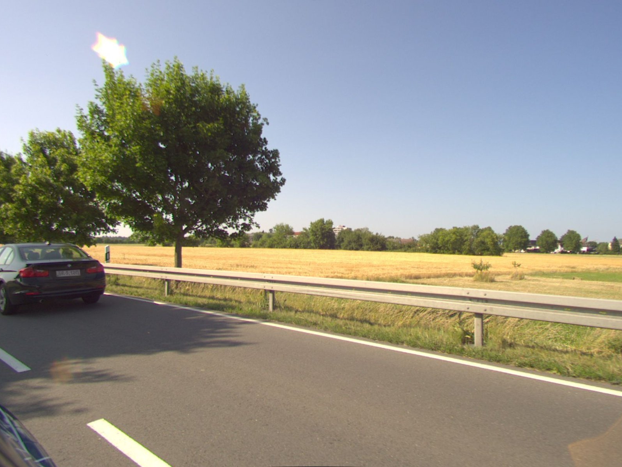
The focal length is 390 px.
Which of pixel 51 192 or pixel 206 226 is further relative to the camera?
pixel 51 192

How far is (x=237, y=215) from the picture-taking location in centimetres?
1527

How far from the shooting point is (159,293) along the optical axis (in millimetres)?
10599

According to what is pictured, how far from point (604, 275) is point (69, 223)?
5776 centimetres

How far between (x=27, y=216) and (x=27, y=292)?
2177 cm

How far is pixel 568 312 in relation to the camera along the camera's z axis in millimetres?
20485

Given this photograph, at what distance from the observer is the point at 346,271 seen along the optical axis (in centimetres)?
3772

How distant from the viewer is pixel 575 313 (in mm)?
20279

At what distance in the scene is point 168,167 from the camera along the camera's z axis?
13379mm

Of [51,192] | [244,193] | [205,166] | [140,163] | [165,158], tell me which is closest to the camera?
[140,163]

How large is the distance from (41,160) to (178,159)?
1490 centimetres

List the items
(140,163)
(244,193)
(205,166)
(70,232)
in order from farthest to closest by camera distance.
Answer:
(70,232) → (205,166) → (244,193) → (140,163)

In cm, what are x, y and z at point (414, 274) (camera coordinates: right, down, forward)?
(1020, 391, 3805)

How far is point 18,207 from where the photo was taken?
2275 centimetres

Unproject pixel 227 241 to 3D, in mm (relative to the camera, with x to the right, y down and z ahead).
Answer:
(-3525, 343, 16345)

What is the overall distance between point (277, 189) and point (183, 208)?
409 centimetres

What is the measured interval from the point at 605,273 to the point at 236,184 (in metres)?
57.0

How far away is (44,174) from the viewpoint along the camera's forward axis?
2253 centimetres

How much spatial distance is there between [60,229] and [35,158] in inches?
172

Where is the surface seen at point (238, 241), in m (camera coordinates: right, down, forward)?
(-3.05, 0.34, 16.30)

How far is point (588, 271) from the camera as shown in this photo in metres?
54.8

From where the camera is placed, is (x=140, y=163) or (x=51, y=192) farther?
(x=51, y=192)
